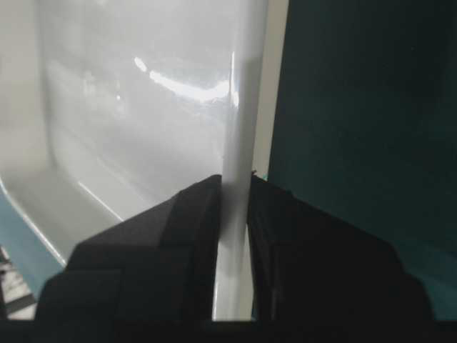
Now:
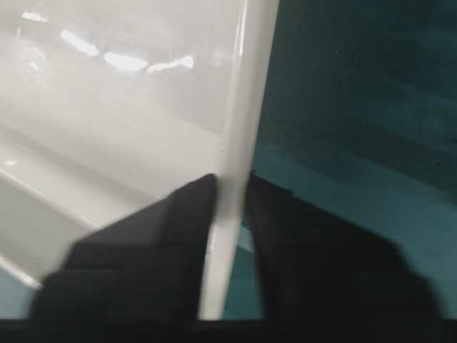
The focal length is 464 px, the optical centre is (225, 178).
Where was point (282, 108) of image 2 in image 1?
[372, 122]
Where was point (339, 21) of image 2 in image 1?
[442, 14]
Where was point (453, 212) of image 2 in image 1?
out of view
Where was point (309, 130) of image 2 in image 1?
[403, 149]
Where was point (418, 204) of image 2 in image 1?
out of view
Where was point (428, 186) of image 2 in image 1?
out of view
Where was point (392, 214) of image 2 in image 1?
out of view
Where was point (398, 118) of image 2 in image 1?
out of view
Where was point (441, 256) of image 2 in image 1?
out of view
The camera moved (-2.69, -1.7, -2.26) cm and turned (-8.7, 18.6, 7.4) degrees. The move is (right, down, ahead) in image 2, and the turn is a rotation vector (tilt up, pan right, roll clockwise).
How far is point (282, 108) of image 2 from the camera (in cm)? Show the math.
Same point in image 1: (372, 122)
Lens distortion: small
Without the rotation = (372, 122) rotated by (8.7, -18.6, -7.4) degrees = (206, 44)
Disparity in x = 206 − 282 = -76 px
Pixels from centre = 206 − 225 = -19 px
Depth = (focal length × move right − pixels from centre × move ahead) / disparity = (464 × (-2.69) − (-19) × (-2.26)) / (-76) = (-1248.16 − 42.94) / (-76) = -1291.1 / (-76) = 17.0 cm
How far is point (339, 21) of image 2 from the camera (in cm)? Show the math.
Same point in image 1: (442, 14)
Lens distortion: small
Without the rotation = (442, 14) rotated by (8.7, -18.6, -7.4) degrees = (260, -69)
Disparity in y = -69 − 21 = -90 px
Pixels from centre = -69 − 178 = -247 px
Depth = (focal length × move down − pixels from centre × move ahead) / disparity = (464 × (-1.7) − (-247) × (-2.26)) / (-90) = (-788.8 − 558.22) / (-90) = -1347.02 / (-90) = 15.0 cm
